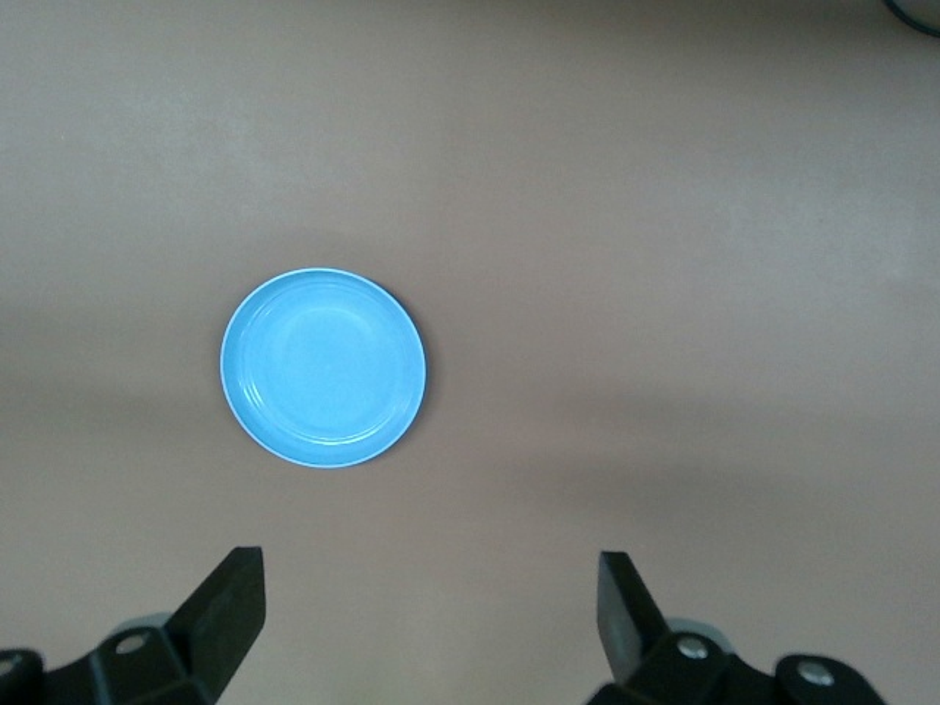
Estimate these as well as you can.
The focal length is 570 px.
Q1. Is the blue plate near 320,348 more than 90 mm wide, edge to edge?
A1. yes

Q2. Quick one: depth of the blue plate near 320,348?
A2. 564 mm

